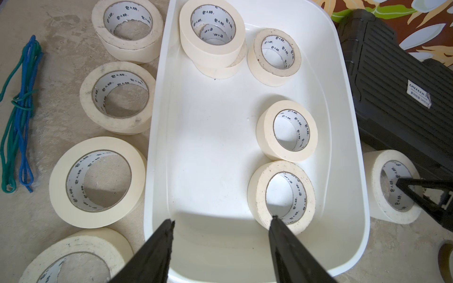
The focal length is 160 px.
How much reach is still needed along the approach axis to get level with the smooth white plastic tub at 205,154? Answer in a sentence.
The forward distance from the fingertips along the gripper's pointing direction to the smooth white plastic tub is 7.4 inches.
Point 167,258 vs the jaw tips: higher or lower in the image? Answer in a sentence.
In the image, point 167,258 appears lower than the jaw tips.
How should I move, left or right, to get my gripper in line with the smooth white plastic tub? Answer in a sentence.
With the gripper as reference, the smooth white plastic tub sits to the left.
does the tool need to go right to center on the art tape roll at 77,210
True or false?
false
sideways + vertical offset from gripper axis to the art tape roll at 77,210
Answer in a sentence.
The in-plane displacement from the gripper axis to the art tape roll at 77,210 amounts to 7.6 inches to the left and 3.4 inches down.
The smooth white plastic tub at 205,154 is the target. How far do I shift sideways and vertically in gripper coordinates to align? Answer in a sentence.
To line the gripper up with the smooth white plastic tub at 205,154 in its own frame, it should move 1.4 inches to the left and 2.7 inches down.
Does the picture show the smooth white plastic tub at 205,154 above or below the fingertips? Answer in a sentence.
The smooth white plastic tub at 205,154 appears above the fingertips in the picture.
